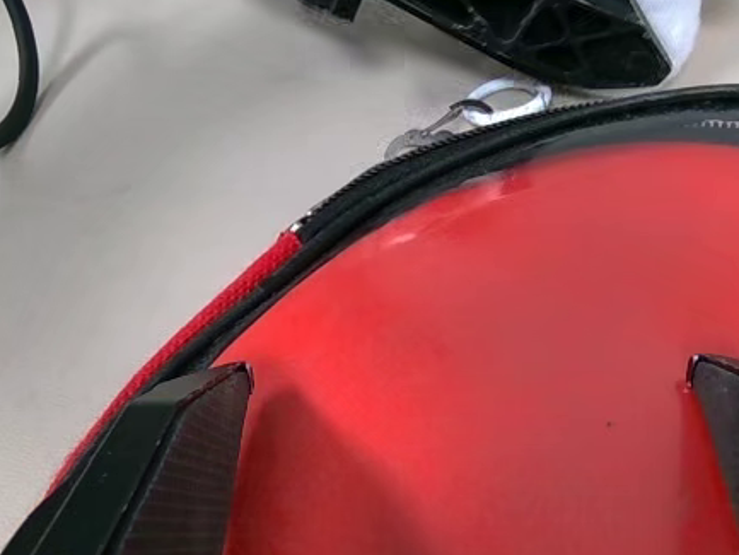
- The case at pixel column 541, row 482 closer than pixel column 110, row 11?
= yep
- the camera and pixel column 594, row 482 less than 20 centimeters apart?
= yep
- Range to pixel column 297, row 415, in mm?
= 105
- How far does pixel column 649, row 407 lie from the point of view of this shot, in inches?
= 4.0
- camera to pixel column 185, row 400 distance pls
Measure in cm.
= 8.0
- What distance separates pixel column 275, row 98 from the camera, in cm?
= 16.9
